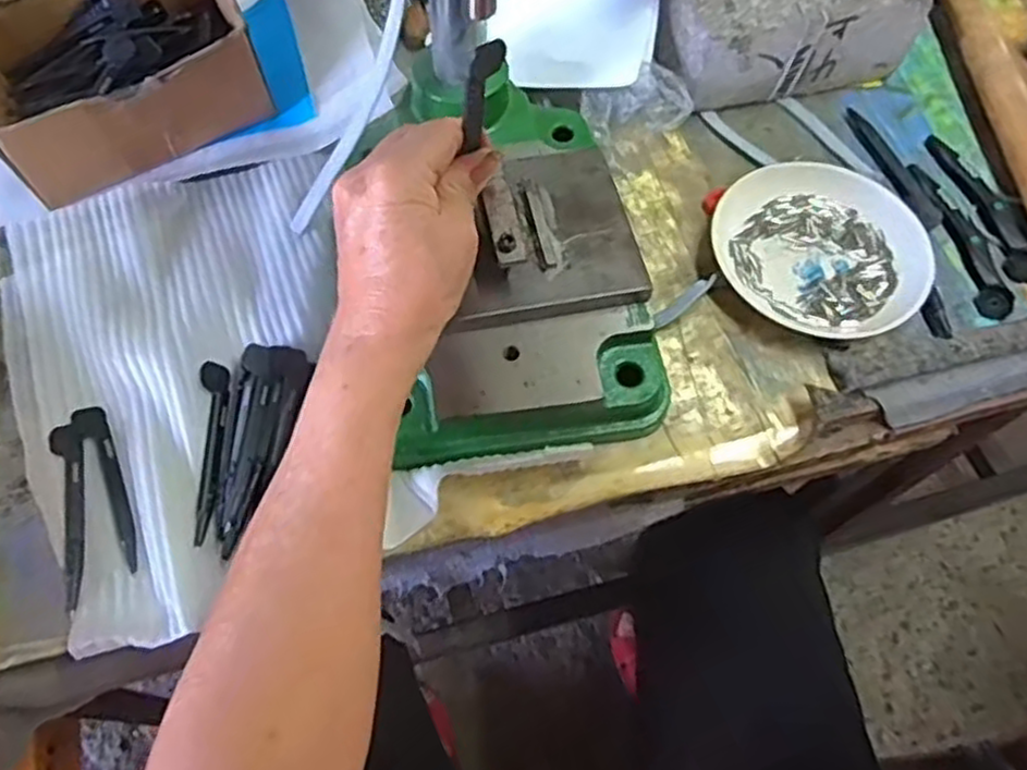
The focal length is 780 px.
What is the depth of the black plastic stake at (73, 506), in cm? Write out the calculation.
Endpoints: (57, 426), (76, 608)
Real size ~ 9.3 cm
Size in the image = sqrt((76 - 57)**2 + (608 - 426)**2) = 183 px
Distance from the camera = focal length * real size / size in the image = 780 * 9.3 / 183 = 39.6 cm
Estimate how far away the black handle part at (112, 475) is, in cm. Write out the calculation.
Endpoints: (74, 411), (137, 569)
Real size ~ 8.8 cm
Size in the image = sqrt((137 - 74)**2 + (569 - 411)**2) = 170 px
Distance from the camera = focal length * real size / size in the image = 780 * 8.8 / 170 = 40.4 cm
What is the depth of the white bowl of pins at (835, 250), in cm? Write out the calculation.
Endpoints: (711, 249), (933, 249)
Real size ~ 13.1 cm
Size in the image = 933 - 711 = 222 px
Distance from the camera = focal length * real size / size in the image = 780 * 13.1 / 222 = 46.0 cm
